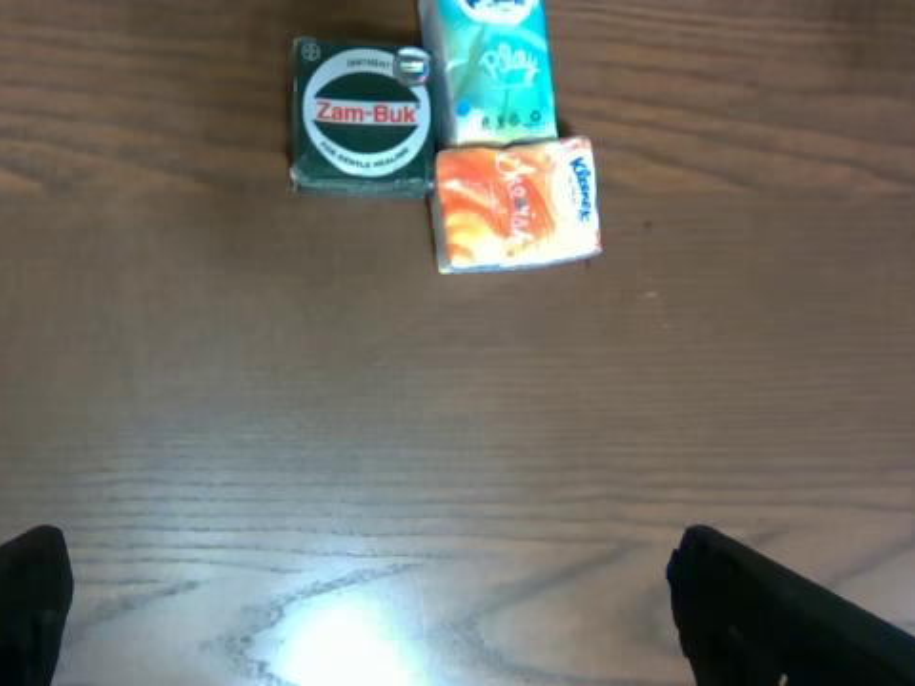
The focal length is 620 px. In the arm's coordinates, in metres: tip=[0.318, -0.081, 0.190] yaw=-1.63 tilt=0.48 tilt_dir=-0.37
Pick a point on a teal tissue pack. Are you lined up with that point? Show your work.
Teal tissue pack: pixel (483, 35)
Where the gripper would land: (299, 414)
Error right in the picture ≈ 0.076 m
Error up in the picture ≈ 0.169 m
Picture right, in the arm's axes = (cos(yaw), sin(yaw)) = (cos(-1.63), sin(-1.63)) = (-0.059, -0.998)
Picture up, in the arm's axes = (-sin(yaw), cos(yaw)) = (0.998, -0.059)
Move = error right × picture right + error up × picture up = 0.076 × (-0.059, -0.998) + 0.169 × (0.998, -0.059) = (0.164, -0.086) m
Target = tip + move = (0.318, -0.081) + (0.164, -0.086) = (0.482, -0.167) m
Length of the move = √(0.164² + (-0.086)²) = 0.185 m
Lined up (within 0.02 m)? 0.185 ≥ 0.02, so no
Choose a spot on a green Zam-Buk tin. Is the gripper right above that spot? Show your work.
Green Zam-Buk tin: pixel (359, 111)
Where the gripper would land: (299, 414)
Error right in the picture ≈ 0.023 m
Error up in the picture ≈ 0.135 m
Picture right, in the arm's axes = (cos(yaw), sin(yaw)) = (cos(-1.63), sin(-1.63)) = (-0.059, -0.998)
Picture up, in the arm's axes = (-sin(yaw), cos(yaw)) = (0.998, -0.059)
Move = error right × picture right + error up × picture up = 0.023 × (-0.059, -0.998) + 0.135 × (0.998, -0.059) = (0.133, -0.031) m
Target = tip + move = (0.318, -0.081) + (0.133, -0.031) = (0.451, -0.112) m
Length of the move = √(0.133² + (-0.031)²) = 0.137 m
Lined up (within 0.02 m)? 0.137 ≥ 0.02, so no
